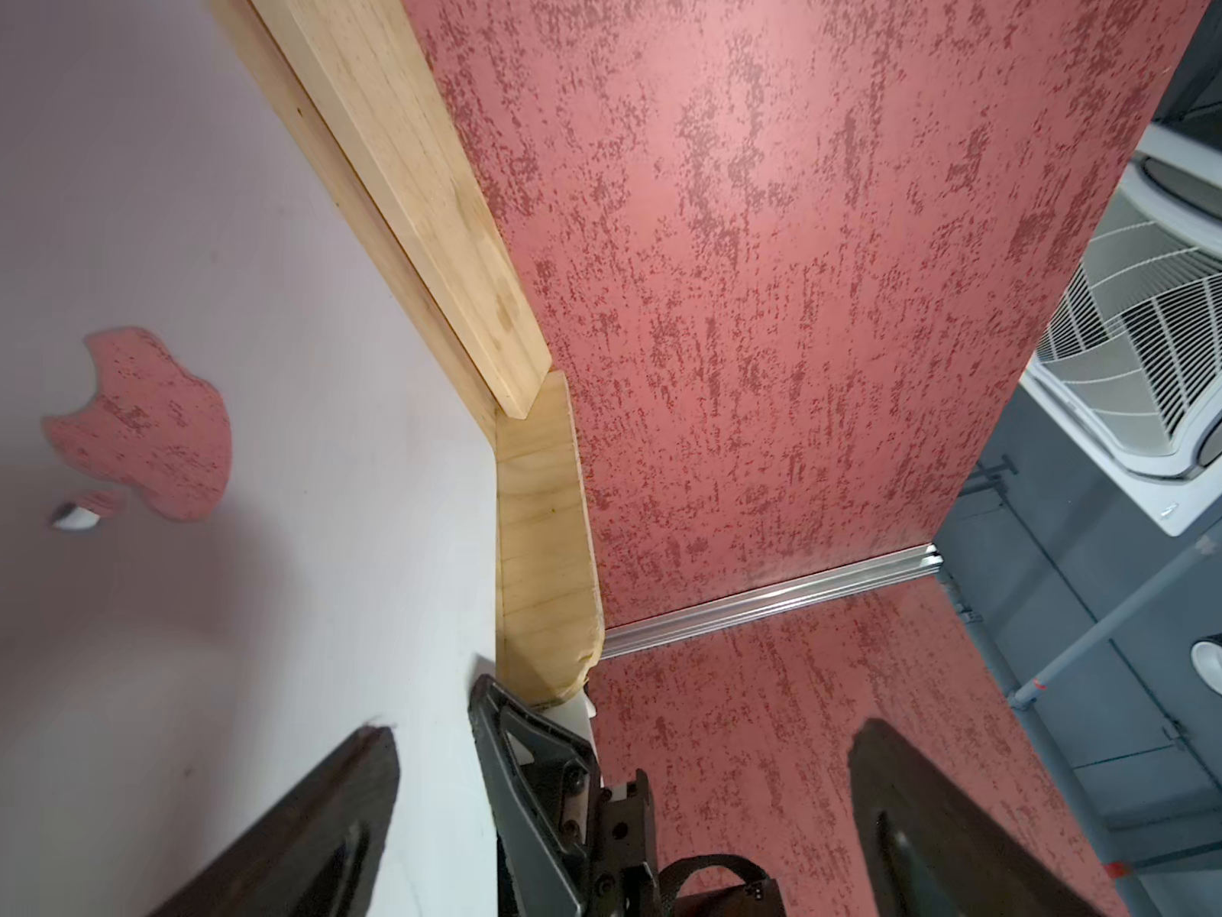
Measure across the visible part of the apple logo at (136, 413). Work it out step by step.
True span ≈ 3.0 cm
Edge pixels: (130, 326), (142, 501)
Span in the image = √((142 - 130)² + (501 - 326)²) = 175 px
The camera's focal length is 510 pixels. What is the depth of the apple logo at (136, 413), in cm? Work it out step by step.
Depth = focal length · true span / span in the image = 510 · 3.0 / 175 = 8.7 cm
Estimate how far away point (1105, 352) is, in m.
1.689
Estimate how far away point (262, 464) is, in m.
0.114
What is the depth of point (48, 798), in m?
0.066
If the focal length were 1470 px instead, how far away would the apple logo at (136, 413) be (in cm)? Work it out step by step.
Depth = focal length · true span / span in the image = 1470 · 3.0 / 175 = 25.2 cm
